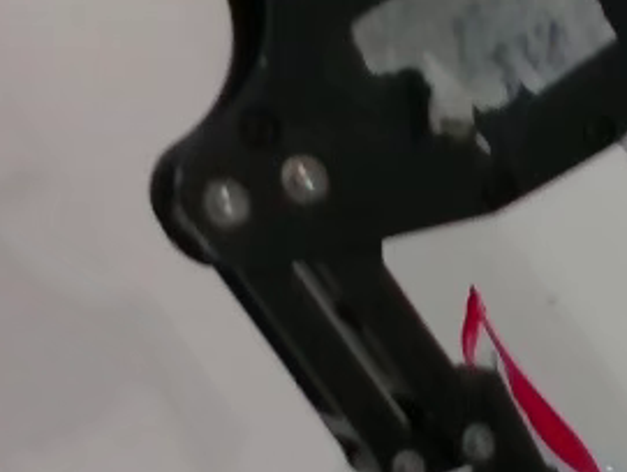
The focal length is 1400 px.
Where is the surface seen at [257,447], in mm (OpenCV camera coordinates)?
(-16, 61, 402)

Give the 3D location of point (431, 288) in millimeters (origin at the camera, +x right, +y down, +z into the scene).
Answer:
(40, 18, 476)

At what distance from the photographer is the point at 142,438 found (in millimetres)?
394

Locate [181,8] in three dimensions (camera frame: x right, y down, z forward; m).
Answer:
(-0.050, -0.088, 0.564)

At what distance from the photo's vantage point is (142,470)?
0.386 metres

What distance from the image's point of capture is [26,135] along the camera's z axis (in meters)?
0.481

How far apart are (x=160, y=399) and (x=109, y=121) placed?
0.419 feet

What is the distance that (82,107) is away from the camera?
1.641 feet

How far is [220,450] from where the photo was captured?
0.398m

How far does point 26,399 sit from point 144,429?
3.3cm

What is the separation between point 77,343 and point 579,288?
0.183 m

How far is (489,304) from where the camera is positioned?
477 millimetres

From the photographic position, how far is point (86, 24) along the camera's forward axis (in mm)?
538

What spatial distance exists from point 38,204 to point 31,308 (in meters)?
0.046

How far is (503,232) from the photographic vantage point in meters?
0.510

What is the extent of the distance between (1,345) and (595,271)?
0.710 feet

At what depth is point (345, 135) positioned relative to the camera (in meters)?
0.162
